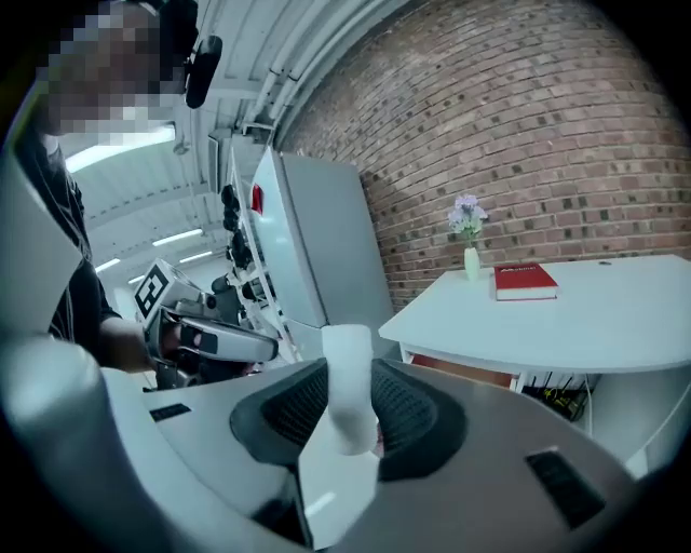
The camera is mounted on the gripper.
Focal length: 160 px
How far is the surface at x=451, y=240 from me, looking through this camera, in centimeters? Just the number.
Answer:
78.0
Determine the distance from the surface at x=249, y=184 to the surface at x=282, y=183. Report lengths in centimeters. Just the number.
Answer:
69.1
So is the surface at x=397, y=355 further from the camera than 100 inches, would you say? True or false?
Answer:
False
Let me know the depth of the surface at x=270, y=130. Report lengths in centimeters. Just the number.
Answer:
144.5
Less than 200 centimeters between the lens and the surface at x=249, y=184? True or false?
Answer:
True
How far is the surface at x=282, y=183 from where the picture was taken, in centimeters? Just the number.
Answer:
66.3
